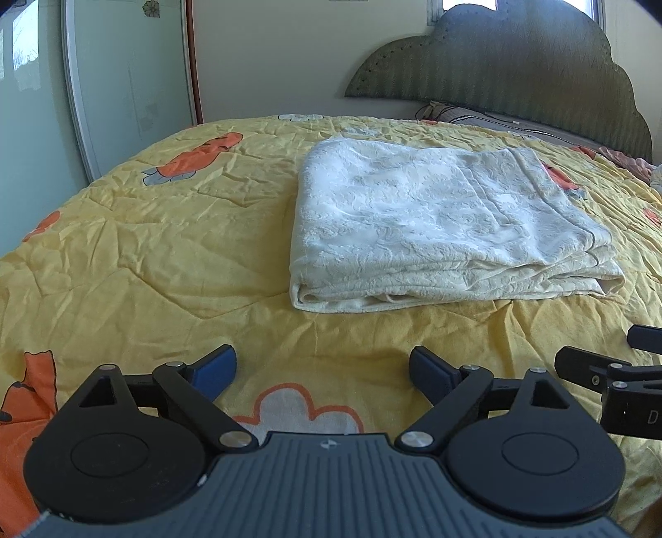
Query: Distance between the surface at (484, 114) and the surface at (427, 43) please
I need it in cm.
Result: 40.6
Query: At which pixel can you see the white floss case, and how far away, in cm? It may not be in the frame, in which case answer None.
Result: None
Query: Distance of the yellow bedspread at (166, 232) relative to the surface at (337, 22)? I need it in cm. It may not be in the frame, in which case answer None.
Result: 134.0
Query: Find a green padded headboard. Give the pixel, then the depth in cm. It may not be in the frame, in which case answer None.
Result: (517, 75), 101.6 centimeters
